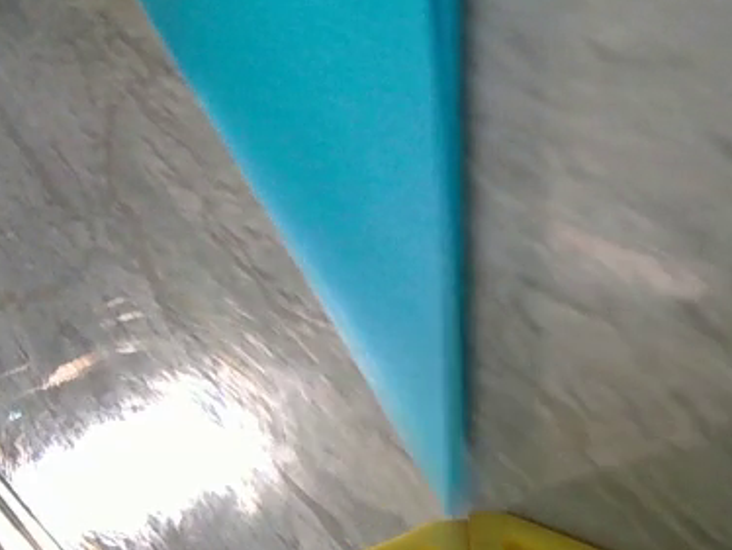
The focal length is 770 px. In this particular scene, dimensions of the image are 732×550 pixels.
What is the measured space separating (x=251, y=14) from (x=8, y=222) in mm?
111

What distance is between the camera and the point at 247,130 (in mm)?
103

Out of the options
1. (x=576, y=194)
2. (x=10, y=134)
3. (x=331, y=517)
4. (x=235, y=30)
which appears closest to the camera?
(x=576, y=194)

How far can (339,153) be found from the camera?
0.090 meters

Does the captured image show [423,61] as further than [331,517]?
No

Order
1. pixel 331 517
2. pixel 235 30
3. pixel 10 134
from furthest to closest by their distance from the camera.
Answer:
pixel 10 134 → pixel 331 517 → pixel 235 30

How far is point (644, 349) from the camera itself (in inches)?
2.72

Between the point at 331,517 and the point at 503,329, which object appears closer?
the point at 503,329

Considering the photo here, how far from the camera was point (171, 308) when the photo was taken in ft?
0.449

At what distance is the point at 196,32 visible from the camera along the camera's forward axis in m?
0.105

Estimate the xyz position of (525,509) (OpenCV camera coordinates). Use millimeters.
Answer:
(19, 27, 87)

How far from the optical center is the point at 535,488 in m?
0.085

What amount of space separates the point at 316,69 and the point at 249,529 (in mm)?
87

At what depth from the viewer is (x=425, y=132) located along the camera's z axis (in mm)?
79

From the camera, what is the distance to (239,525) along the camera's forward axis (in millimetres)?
142

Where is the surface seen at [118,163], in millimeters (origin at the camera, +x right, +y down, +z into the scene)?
(-41, -19, 135)

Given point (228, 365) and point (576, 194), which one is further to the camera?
point (228, 365)

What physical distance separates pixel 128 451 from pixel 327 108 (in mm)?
110

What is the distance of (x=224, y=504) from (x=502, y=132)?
98 mm

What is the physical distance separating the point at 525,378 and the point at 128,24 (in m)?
0.082

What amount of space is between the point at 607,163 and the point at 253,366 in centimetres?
7.2

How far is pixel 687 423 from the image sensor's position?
6.8 centimetres

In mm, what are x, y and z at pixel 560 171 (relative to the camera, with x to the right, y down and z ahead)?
(18, -10, 70)
